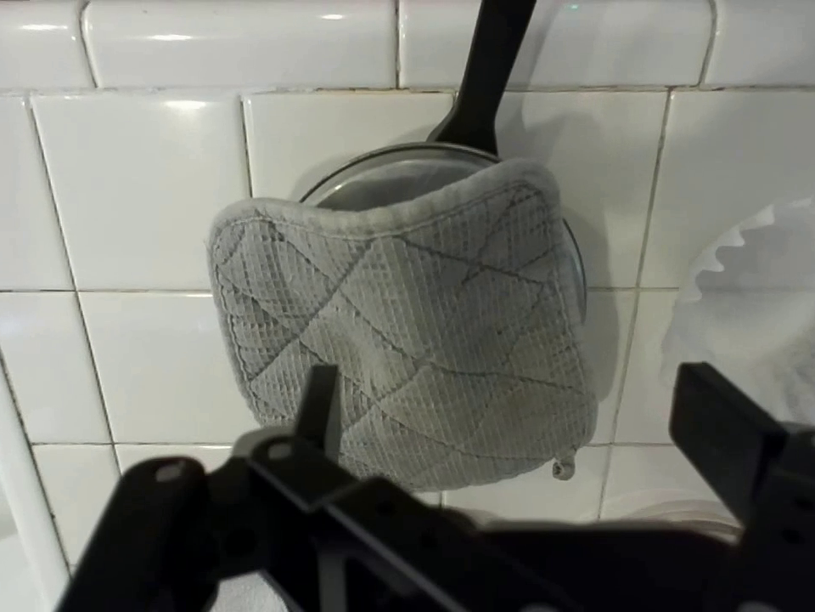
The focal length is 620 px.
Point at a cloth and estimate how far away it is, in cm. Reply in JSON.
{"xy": [413, 291], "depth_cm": 23.6}
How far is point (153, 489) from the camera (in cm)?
10.2
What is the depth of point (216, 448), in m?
0.417
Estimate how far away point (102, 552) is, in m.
0.089
